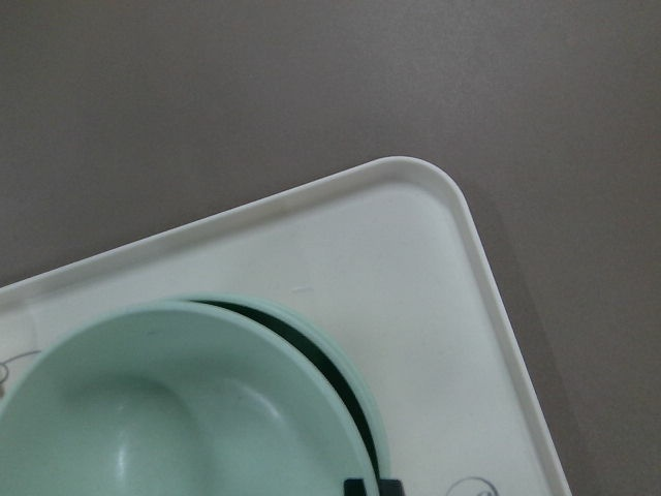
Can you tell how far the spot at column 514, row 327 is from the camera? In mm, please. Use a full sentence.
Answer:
Seen from the camera, the spot at column 514, row 327 lies at a depth of 230 millimeters.
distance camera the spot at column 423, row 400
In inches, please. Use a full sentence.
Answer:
The camera sees the spot at column 423, row 400 at a depth of 9.0 inches.
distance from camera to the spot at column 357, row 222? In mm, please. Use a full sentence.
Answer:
The spot at column 357, row 222 is at a depth of 243 millimeters.
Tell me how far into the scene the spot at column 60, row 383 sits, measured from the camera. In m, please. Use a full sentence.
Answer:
Along the camera's viewing axis, the spot at column 60, row 383 is 0.192 meters out.
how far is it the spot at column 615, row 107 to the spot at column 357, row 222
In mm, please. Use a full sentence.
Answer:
The spot at column 615, row 107 and the spot at column 357, row 222 are 139 millimeters apart.
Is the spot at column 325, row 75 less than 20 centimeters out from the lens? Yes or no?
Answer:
No.
